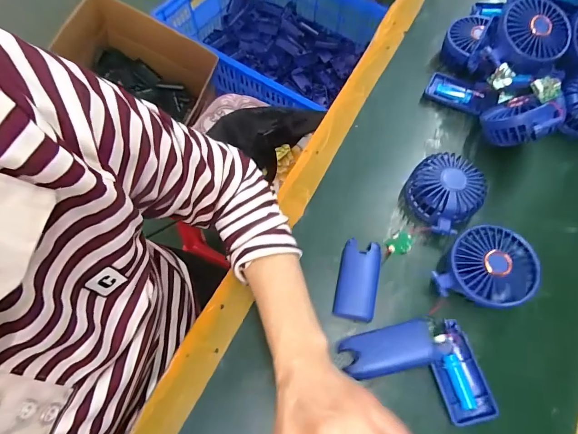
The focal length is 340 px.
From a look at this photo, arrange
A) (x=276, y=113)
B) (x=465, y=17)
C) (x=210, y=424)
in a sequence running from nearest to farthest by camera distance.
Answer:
1. (x=210, y=424)
2. (x=465, y=17)
3. (x=276, y=113)

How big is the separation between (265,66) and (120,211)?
1119mm

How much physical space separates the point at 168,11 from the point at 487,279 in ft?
4.001

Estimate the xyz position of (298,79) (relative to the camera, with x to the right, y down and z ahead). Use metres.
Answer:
(0.033, -0.461, 1.159)

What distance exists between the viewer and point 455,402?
1.110ft

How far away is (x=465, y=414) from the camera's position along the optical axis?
1.094 ft

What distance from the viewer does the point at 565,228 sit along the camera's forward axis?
419 millimetres

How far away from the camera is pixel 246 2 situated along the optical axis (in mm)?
1311

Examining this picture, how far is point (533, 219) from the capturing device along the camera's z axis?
1.446 feet

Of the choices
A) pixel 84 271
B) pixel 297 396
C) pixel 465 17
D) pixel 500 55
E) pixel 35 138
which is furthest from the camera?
pixel 465 17

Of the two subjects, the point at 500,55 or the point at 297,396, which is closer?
the point at 297,396

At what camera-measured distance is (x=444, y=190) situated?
0.400 metres

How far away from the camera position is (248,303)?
0.393 metres

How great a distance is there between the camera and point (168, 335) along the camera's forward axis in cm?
44.0

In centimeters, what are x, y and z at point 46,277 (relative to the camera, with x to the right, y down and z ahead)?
(-14.9, 3.7, 21.2)

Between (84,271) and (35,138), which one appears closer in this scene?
(35,138)

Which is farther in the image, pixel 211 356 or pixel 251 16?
pixel 251 16

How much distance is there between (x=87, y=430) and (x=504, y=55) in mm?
593

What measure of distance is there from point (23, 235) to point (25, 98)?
71mm

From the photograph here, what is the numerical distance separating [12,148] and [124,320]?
154 millimetres

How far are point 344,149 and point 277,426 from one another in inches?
16.33

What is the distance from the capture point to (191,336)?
37.8cm

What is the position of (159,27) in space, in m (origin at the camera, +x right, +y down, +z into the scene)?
(-0.374, -0.544, 0.993)
